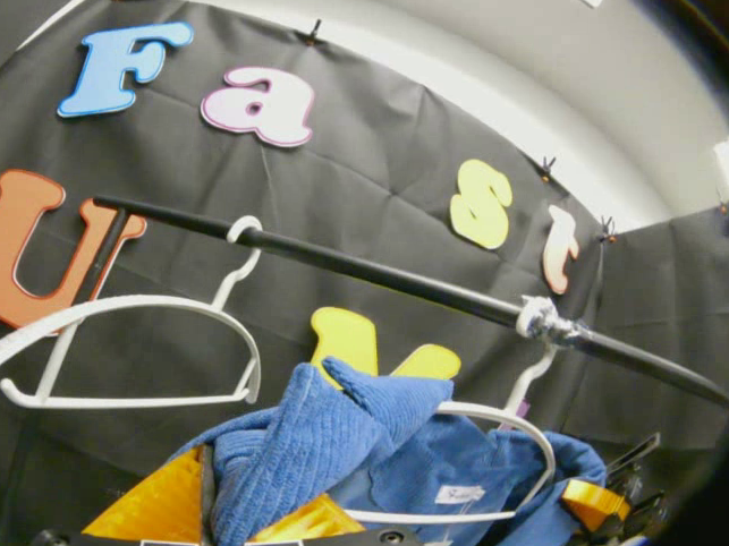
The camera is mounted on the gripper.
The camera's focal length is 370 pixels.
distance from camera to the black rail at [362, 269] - 25.3 cm
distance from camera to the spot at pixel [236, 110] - 63.0 cm
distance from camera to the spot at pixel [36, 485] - 33.1 cm
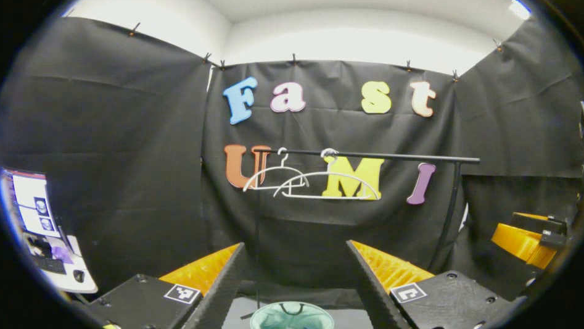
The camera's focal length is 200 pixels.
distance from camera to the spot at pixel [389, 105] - 98.0 cm
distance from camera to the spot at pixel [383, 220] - 98.1 cm
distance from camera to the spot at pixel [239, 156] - 122.9 cm
